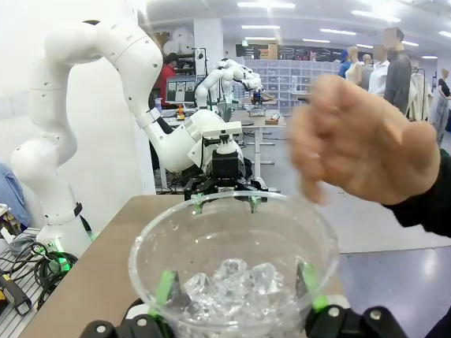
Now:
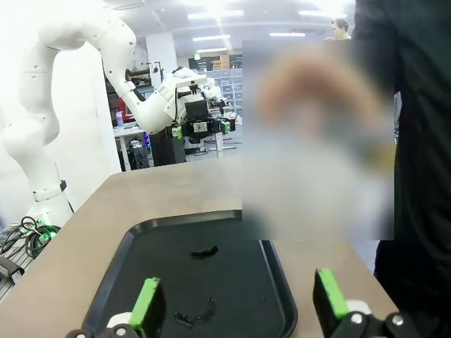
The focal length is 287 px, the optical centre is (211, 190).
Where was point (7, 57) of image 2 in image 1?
[39, 41]
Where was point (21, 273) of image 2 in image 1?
[28, 305]
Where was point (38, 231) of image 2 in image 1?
[48, 257]
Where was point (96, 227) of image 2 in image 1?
[101, 284]
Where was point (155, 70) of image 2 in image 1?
[200, 56]
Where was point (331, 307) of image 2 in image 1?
on the gripper
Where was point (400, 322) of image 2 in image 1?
on the gripper
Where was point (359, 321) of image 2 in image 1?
on the gripper
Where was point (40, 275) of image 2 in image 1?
out of view
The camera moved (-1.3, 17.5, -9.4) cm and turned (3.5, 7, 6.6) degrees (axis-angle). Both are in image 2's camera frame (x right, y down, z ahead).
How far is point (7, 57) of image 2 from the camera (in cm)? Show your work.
Match in image 1: (39, 41)
Lens distortion: too large to triangulate
Depth ≈ 158.2 cm
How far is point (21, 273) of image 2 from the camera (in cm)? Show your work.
Match in image 1: (28, 305)
Lens distortion: too large to triangulate
Depth ≈ 62.3 cm
